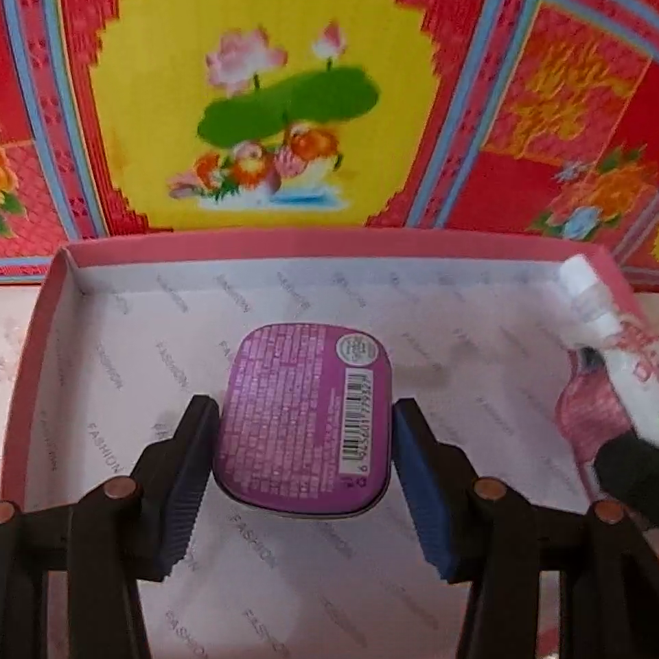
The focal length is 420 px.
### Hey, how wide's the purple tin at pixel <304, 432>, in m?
about 0.05 meters

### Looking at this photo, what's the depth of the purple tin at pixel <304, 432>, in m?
about 0.11 meters

